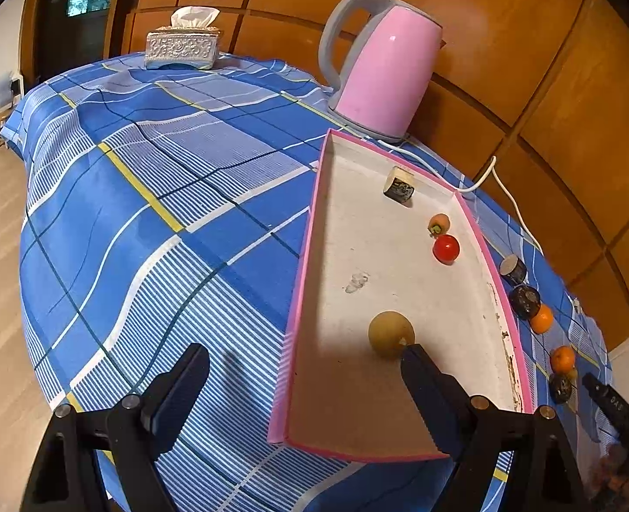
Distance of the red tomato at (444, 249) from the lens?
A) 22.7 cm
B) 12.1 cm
A

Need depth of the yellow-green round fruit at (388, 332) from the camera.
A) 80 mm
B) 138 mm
B

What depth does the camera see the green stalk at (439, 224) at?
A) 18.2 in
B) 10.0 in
B

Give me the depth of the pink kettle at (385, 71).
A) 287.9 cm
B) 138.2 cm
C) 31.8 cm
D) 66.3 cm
C

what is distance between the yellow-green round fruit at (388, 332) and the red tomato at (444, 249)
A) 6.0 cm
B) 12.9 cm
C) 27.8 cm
B

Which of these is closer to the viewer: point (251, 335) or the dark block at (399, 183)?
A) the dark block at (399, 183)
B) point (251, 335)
B

